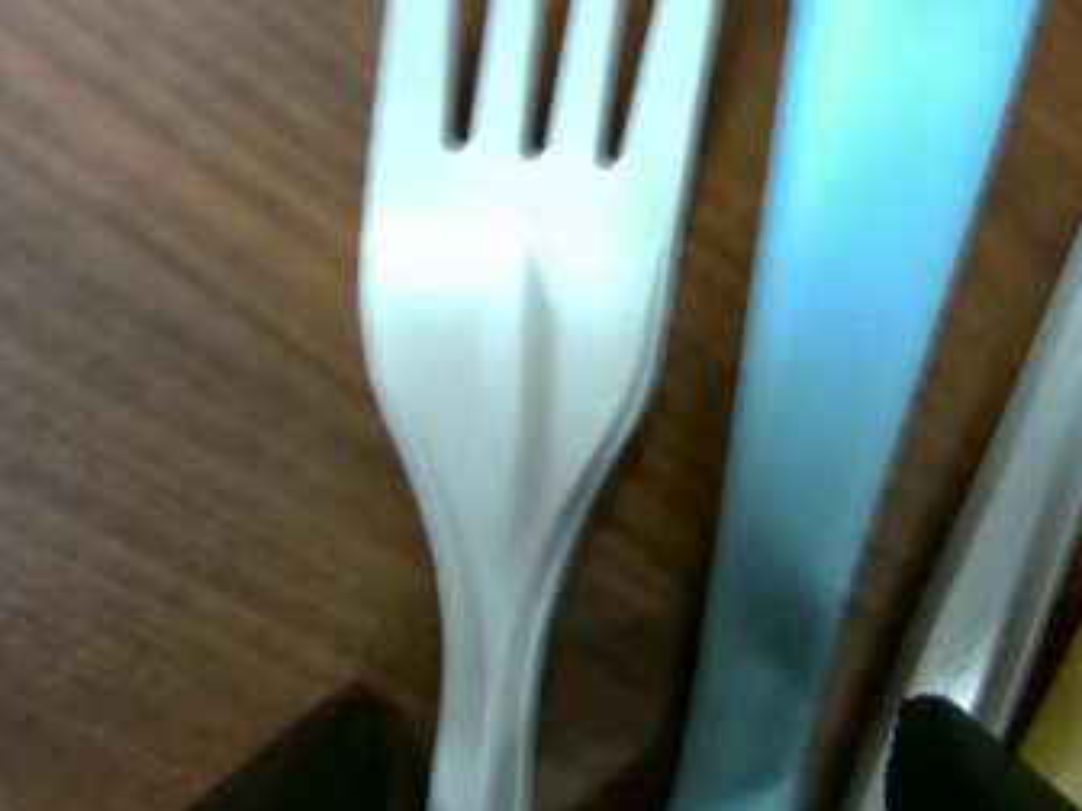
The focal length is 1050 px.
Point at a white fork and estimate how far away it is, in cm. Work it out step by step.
Location: (520, 239)
Edges: (365, 336), (647, 382)
Size in the image = sqrt((647 - 365)**2 + (382 - 336)**2) = 286 px
Real size ~ 2.5 cm
Distance from the camera = focal length * real size / size in the image = 1050 * 2.5 / 286 = 9.2 cm
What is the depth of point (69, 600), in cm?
9.3
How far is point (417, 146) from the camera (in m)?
0.09
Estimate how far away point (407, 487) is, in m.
0.10
